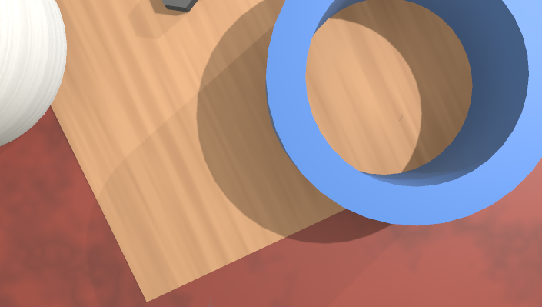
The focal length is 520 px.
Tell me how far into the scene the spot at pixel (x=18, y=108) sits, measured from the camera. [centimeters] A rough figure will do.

I'd estimate 20cm.

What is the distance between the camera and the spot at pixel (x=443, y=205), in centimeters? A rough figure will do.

Estimated at 18cm.

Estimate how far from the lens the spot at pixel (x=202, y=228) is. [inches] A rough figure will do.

9in from the camera.

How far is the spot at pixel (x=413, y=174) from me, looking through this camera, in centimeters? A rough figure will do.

21cm or so.

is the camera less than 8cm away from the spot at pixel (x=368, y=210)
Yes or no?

No

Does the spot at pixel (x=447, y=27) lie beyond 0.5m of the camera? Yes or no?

No

